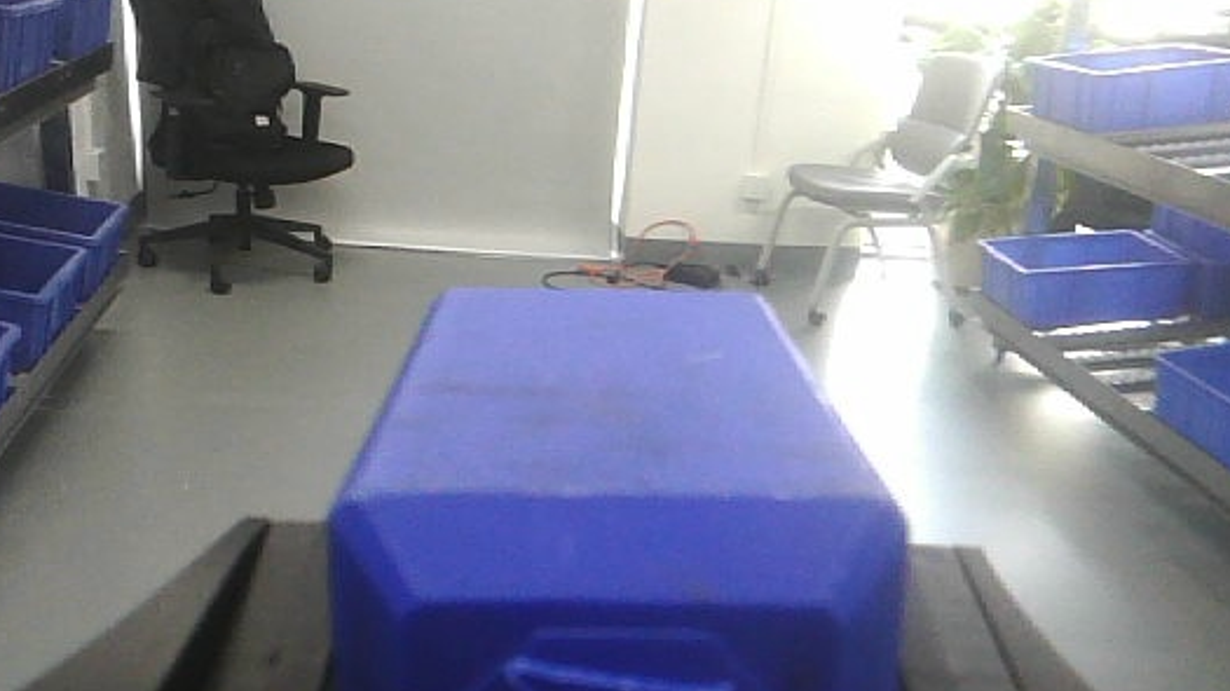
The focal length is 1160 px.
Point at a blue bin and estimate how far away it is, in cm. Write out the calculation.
Pixel: (610, 509)
Edge pixels: (334, 626), (896, 637)
Apparent span = √((896 - 334)² + (637 - 626)²) = 562 px
Real span ≈ 3.9 cm
Distance from the camera = focal length × real span / apparent span = 1160 × 3.9 / 562 = 8.0 cm
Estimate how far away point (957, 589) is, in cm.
9.7
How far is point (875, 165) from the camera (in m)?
3.89
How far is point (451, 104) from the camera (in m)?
3.77
